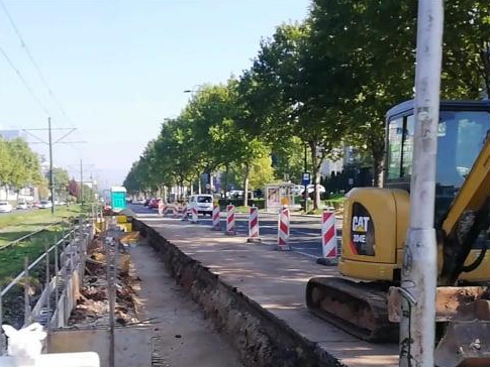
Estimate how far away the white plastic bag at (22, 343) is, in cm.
228.2
